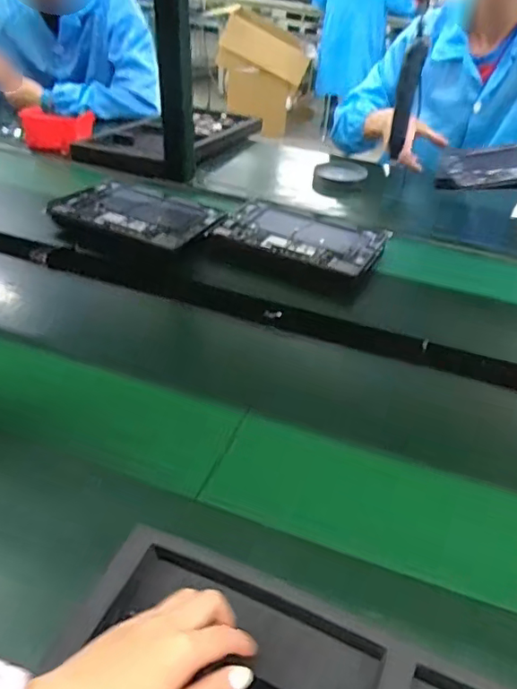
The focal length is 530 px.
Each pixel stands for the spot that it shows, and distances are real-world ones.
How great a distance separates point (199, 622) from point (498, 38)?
115.5 cm

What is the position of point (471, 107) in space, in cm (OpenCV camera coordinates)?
(43.5, -48.3, 109.1)

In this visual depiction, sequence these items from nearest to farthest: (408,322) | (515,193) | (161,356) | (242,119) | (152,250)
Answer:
(152,250), (161,356), (408,322), (515,193), (242,119)

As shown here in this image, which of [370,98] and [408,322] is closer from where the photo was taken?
[408,322]

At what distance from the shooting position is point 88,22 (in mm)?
1259

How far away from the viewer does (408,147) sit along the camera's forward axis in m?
0.99

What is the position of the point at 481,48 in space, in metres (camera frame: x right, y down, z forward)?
(0.438, -0.579, 1.055)

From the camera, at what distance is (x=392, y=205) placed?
123.6 cm

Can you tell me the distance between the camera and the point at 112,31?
127.3 centimetres

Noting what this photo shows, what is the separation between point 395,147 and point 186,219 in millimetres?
417

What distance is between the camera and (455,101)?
3.633ft

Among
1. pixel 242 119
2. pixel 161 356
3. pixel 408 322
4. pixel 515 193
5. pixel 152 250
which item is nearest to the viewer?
pixel 152 250

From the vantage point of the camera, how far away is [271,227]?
33.91 inches

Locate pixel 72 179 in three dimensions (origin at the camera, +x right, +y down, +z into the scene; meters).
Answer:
(-0.375, -0.331, 1.099)

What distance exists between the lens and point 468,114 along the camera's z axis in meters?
1.10

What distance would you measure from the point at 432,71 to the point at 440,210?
282 millimetres

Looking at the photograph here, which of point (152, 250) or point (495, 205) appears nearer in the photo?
point (152, 250)

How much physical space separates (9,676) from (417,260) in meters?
0.78

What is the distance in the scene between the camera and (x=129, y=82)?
1.26 meters

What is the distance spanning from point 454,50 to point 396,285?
20.09 inches

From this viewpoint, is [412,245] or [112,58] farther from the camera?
[112,58]

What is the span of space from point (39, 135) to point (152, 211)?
1.132 feet

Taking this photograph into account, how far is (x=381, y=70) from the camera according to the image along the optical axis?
1179 millimetres
